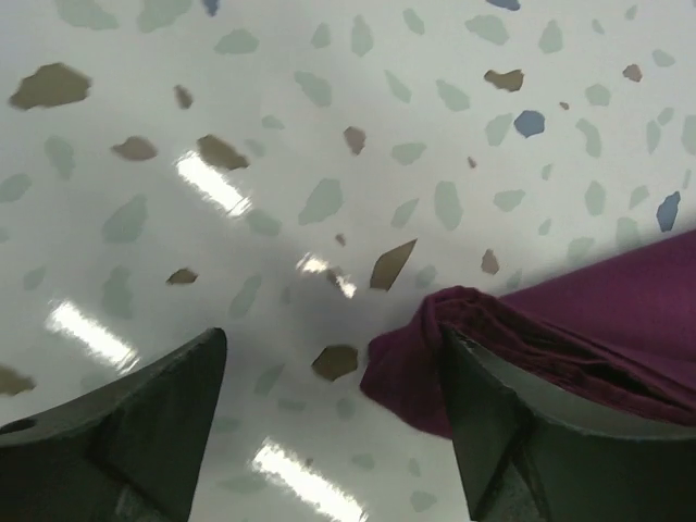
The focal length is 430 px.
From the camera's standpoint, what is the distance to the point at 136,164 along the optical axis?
0.492 ft

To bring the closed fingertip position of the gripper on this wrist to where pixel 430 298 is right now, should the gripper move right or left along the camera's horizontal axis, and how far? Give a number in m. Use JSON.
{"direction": "right", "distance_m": 0.039}

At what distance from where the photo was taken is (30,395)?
0.469 feet

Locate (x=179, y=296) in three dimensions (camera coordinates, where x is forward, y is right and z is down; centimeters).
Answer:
(15.4, -6.4, 1.2)

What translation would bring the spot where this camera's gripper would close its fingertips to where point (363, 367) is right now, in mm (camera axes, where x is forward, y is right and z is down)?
(23, 12, 17)

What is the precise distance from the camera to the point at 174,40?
152mm

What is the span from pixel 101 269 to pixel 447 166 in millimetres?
138

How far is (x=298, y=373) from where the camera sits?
16.4 cm

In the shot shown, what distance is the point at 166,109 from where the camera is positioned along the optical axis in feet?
0.499

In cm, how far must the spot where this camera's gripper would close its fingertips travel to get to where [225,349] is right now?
3.8

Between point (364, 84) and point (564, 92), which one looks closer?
point (364, 84)

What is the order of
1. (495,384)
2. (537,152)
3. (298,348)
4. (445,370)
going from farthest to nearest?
(537,152), (298,348), (445,370), (495,384)

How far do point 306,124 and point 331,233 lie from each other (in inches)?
1.70

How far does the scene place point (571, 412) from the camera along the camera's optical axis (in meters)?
0.076

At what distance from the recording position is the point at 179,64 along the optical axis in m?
0.153

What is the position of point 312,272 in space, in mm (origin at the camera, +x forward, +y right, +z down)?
(165, -16, 3)

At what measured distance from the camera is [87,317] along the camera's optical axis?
14.7cm

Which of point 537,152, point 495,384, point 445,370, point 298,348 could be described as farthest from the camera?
point 537,152

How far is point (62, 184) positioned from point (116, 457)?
108 millimetres

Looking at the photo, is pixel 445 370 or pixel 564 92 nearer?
pixel 445 370

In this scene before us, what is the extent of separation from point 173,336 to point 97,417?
0.079 meters

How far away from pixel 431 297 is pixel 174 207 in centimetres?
10.5

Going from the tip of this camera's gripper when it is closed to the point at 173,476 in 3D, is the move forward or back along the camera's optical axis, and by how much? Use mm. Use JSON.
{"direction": "back", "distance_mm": 46}

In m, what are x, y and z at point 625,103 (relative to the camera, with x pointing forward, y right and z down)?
(0.200, 0.130, -0.077)

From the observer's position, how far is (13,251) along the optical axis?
0.141 m

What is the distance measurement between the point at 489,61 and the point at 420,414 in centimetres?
15.4

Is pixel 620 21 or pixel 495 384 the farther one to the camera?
pixel 620 21
